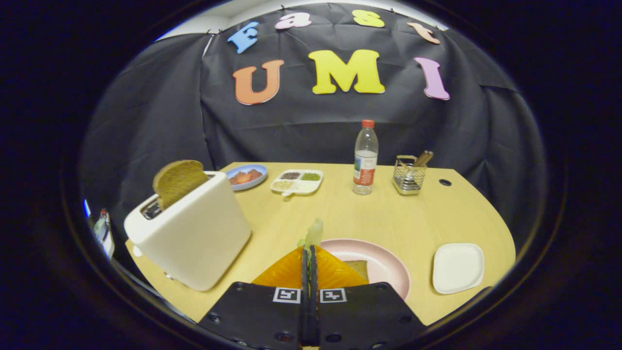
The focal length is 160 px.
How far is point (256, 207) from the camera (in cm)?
40.4
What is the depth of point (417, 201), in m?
0.38
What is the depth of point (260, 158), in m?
0.85
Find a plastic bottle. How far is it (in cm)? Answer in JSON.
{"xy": [365, 158], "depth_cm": 39.3}
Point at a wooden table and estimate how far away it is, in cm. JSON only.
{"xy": [379, 213], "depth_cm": 35.2}
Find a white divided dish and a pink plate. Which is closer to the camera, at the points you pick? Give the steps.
White divided dish: at (297, 181), depth ≈ 52.6 cm
Pink plate: at (384, 264), depth ≈ 19.4 cm
Comparison: 19.4 < 52.6
Closer to the camera: pink plate
